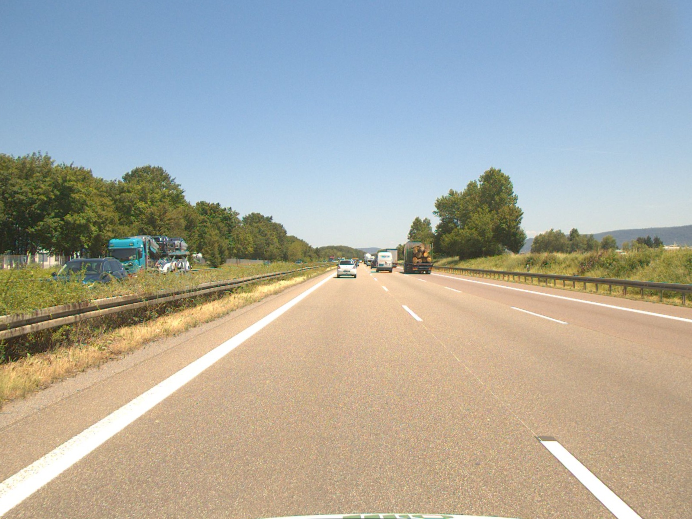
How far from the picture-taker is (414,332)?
1486cm

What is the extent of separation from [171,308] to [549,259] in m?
46.5

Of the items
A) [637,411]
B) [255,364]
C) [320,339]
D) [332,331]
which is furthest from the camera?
[332,331]

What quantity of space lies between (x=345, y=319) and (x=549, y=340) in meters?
5.83

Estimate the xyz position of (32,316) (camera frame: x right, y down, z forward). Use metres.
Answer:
(-4.25, 0.74, 9.57)

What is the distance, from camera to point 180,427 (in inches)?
251

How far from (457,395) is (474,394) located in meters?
0.21

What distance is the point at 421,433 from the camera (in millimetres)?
6182

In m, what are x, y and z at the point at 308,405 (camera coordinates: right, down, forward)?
(-0.40, 1.47, 7.41)

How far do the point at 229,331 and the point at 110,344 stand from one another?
3.18 metres

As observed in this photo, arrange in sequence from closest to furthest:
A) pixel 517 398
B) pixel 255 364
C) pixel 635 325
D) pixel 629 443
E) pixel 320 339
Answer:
pixel 629 443, pixel 517 398, pixel 255 364, pixel 320 339, pixel 635 325

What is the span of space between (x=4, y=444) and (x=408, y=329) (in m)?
10.5

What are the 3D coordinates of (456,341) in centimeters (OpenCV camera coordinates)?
(211, 149, 1327)

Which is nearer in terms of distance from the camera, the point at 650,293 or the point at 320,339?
the point at 320,339

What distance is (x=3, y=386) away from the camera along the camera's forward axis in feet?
26.1

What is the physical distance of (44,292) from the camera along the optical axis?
1017 cm

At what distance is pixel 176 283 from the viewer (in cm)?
1807

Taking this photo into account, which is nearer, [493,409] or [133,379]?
[493,409]

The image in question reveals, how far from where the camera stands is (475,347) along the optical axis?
488 inches

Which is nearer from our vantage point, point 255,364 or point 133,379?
point 133,379

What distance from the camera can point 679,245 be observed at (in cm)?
3813

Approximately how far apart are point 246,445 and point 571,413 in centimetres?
343

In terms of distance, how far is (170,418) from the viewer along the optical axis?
6777 millimetres
